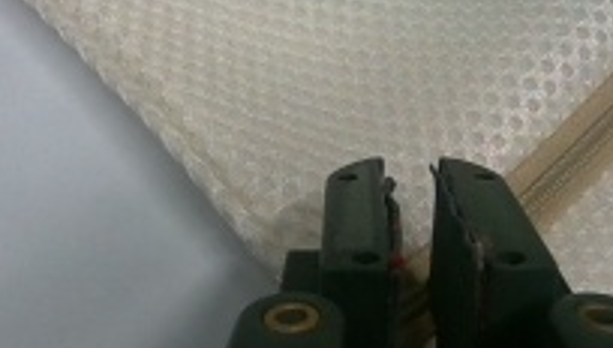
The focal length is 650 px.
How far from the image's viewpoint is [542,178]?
0.365 ft

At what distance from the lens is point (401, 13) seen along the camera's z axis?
0.463 ft

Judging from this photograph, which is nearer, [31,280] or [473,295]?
[473,295]

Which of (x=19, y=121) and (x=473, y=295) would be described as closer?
(x=473, y=295)

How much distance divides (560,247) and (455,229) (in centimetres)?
3.3

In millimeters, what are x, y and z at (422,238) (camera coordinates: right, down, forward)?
(18, 10, 100)

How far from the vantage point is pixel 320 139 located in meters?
0.111

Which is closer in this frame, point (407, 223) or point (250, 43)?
point (407, 223)

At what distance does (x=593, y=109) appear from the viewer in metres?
0.121

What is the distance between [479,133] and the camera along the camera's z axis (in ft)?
0.362

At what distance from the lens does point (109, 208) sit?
0.119 metres

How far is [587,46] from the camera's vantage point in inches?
4.84

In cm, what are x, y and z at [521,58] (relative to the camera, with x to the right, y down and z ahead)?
(4.0, -2.1, 11.9)

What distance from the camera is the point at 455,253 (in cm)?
8.2

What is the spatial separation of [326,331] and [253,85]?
0.061 meters

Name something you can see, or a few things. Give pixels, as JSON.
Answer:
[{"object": "mesh bag", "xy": [314, 16]}]
